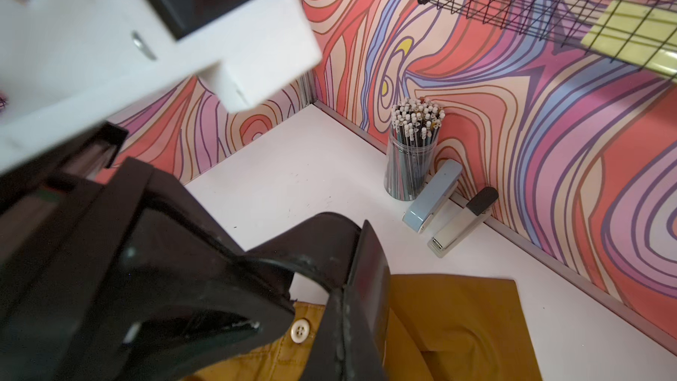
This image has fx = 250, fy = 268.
The distance separating the pencil cup from the fingertips is 37.1 cm.
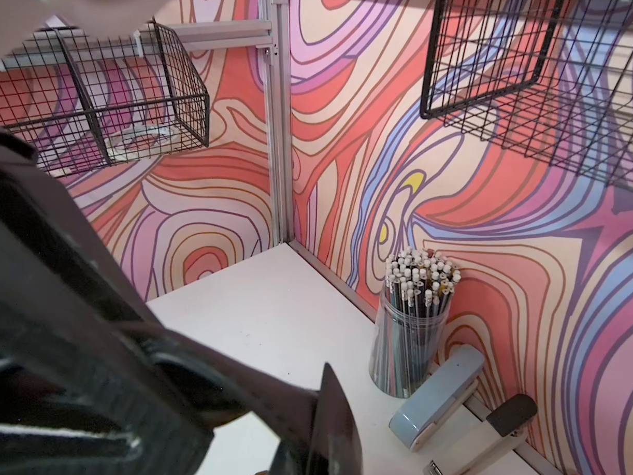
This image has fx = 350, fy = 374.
The distance separating the pencil cup from the fingertips is 34.9 cm.
